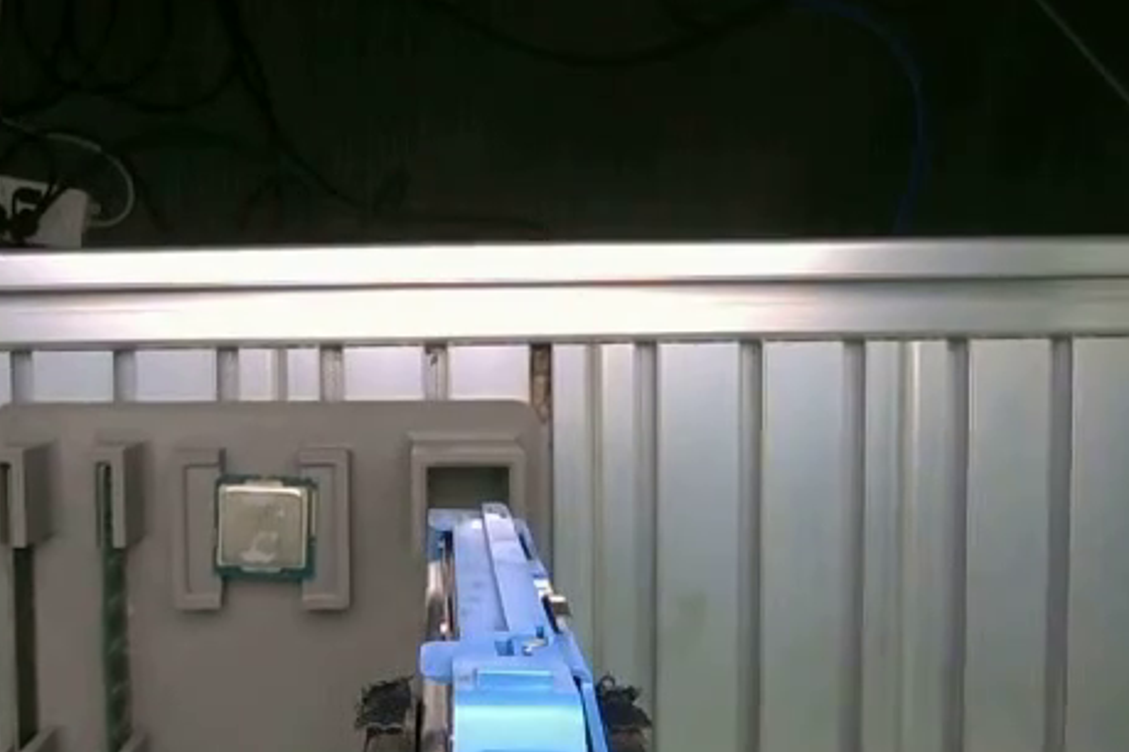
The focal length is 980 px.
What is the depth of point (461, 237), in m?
1.18
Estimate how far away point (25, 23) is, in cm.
117.6
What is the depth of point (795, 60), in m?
1.16
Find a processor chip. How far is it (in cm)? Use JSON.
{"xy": [264, 512], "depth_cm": 35.0}
